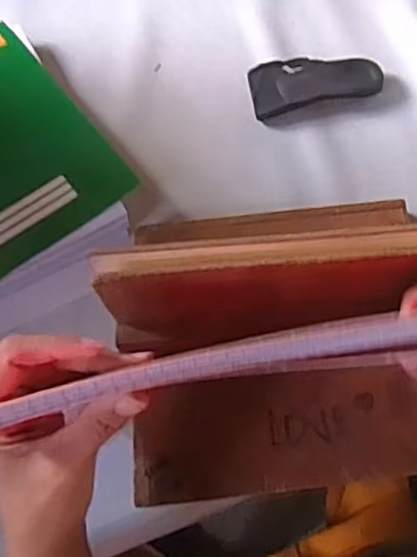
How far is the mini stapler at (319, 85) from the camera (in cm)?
56.1
